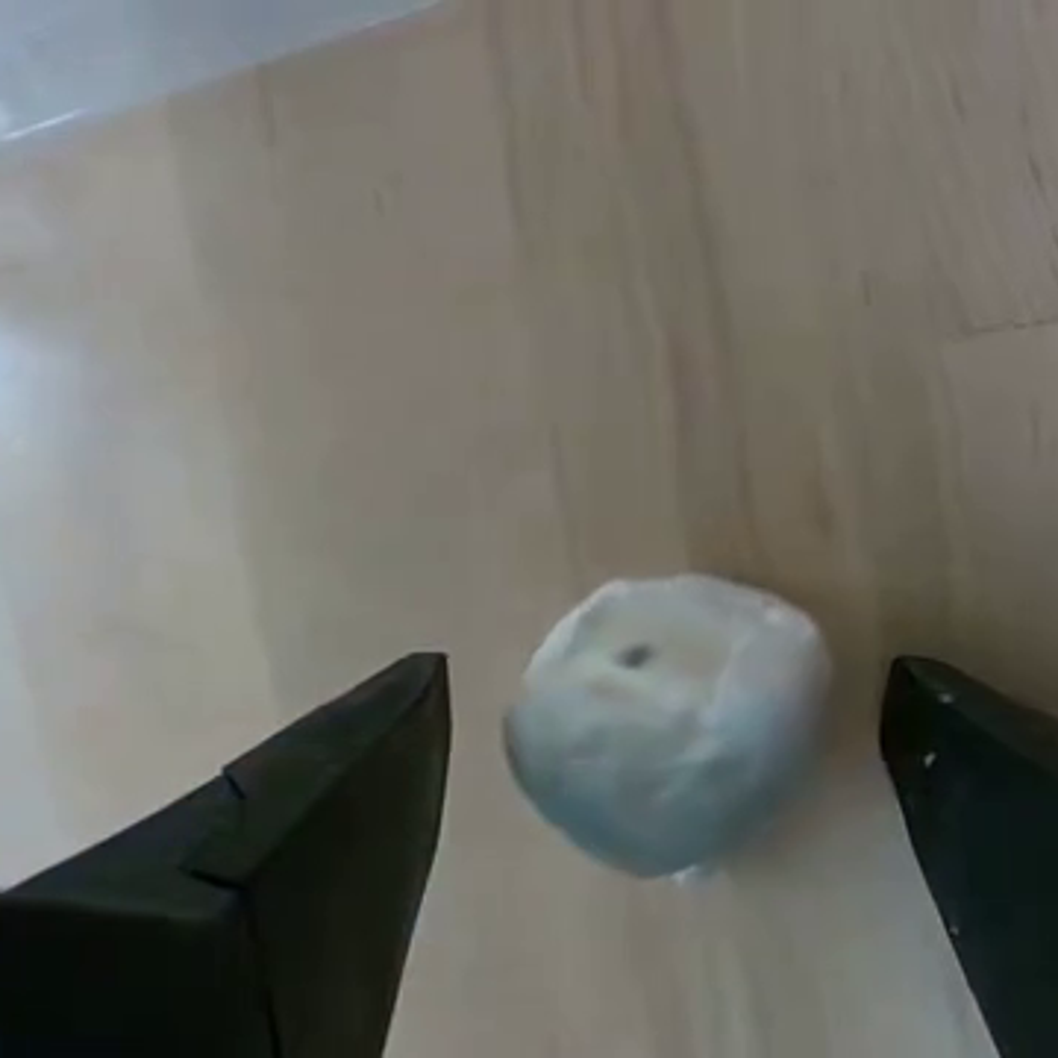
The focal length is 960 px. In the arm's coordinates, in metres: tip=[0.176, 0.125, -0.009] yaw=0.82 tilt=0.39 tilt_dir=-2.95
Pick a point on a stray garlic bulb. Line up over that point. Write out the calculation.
Stray garlic bulb: at (671, 721)
Going straight down, the gripper lands at: (685, 703)
Gap right in the image ≈ 0.002 m
Gap up in the image ≈ 0.003 m
Image right, in the arm's axes = (cos(yaw), sin(yaw)) = (cos(0.82), sin(0.82)) = (0.682, 0.731)
Image up, in the arm's axes = (-sin(yaw), cos(yaw)) = (-0.731, 0.682)
Move = gap right × image right + gap up × image up = 0.002 × (0.682, 0.731) + 0.003 × (-0.731, 0.682) = (-0.001, 0.004) m
Goal = tip + move = (0.176, 0.125) + (-0.001, 0.004) = (0.175, 0.129) m
Distance to move = √((-0.001)² + 0.004²) = 0.004 m
Already lined up (within 0.02 m)? 0.004 < 0.02, so yes
